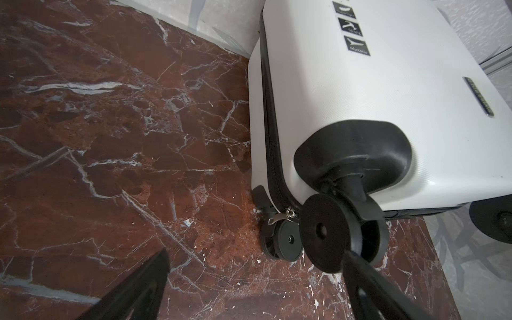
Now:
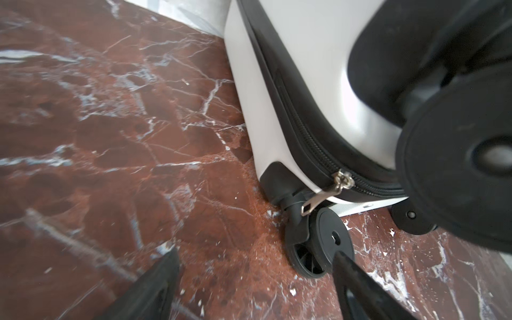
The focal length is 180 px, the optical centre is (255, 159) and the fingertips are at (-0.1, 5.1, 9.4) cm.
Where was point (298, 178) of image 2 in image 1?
[271, 202]
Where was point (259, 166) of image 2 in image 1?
[253, 180]
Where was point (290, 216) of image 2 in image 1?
[266, 218]
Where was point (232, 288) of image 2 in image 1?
[222, 251]
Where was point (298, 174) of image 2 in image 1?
[269, 198]
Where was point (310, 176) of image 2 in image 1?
[275, 204]
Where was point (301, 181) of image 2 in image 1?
[272, 204]
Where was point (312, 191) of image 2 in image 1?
[277, 211]
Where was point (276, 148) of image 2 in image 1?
[263, 178]
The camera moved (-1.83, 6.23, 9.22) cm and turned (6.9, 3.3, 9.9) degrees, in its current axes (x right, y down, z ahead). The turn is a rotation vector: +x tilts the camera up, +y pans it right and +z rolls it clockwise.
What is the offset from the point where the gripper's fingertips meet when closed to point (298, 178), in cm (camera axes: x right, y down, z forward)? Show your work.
Same point in image 1: (271, 202)
Lens distortion: small, but non-square pixels can throw off triangulation
Depth ≈ 14.7 cm
Right of the camera ≈ 3.6 cm
Down from the camera ≈ 1.4 cm
Offset = (right, down, depth) − fingertips = (3.6, 1.4, 14.7) − (-0.1, 5.1, 9.4) = (3.7, -3.7, 5.3) cm
Between the fingers? no
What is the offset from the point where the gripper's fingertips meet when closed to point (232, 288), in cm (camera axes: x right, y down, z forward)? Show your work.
Same point in image 1: (222, 251)
Lens distortion: small
Corrected for the turn = (222, 251) rotated by (-6.9, -3.3, -9.9) degrees = (228, 287)
Parallax in x = 228 − 232 = -4 px, too small to triangulate
Depth ≈ 15.2 cm
Right of the camera ≈ -1.9 cm
Down from the camera ≈ 10.3 cm
Offset = (right, down, depth) − fingertips = (-1.9, 10.3, 15.2) − (-0.1, 5.1, 9.4) = (-1.8, 5.2, 5.8) cm
Between the fingers? no
